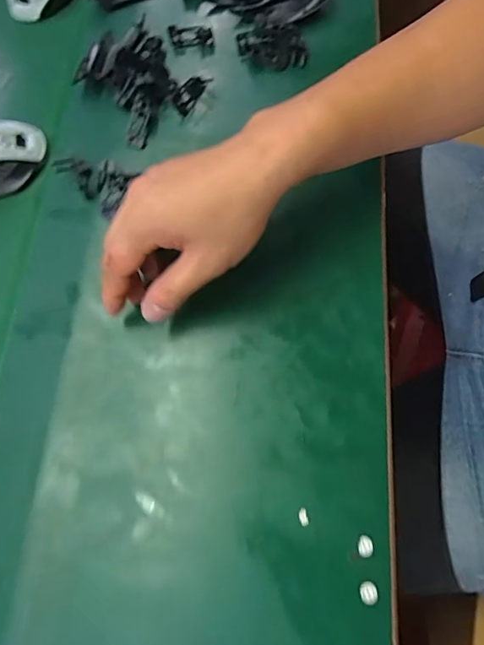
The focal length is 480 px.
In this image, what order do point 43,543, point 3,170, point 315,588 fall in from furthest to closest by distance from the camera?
point 3,170 → point 43,543 → point 315,588

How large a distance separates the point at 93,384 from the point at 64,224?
5.70 inches

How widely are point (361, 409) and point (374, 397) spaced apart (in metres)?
0.013

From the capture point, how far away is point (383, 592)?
32.3cm

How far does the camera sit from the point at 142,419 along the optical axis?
1.226 feet

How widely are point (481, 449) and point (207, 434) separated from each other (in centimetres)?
25.7

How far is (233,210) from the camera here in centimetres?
31.2

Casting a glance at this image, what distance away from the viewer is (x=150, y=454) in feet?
1.198

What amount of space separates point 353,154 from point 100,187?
8.86 inches

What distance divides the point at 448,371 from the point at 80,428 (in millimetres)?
353

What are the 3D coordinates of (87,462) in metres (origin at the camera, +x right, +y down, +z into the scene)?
(-0.108, 0.097, 0.373)

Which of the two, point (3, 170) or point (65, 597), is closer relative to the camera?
point (65, 597)

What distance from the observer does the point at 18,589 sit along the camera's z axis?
14.12 inches

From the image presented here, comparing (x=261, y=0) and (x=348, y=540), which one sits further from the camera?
(x=261, y=0)

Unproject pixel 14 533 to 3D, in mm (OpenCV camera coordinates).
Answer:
(-154, 142, 369)

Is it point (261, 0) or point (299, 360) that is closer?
point (299, 360)

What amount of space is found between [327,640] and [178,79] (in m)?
0.466

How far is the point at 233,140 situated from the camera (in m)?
0.327

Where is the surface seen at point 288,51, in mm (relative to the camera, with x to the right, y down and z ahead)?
(45, -259, 433)

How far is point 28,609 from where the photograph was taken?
0.355 metres

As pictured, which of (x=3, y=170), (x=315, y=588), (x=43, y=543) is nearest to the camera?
(x=315, y=588)

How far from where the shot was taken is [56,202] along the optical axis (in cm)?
43.8

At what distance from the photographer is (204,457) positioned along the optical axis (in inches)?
14.15
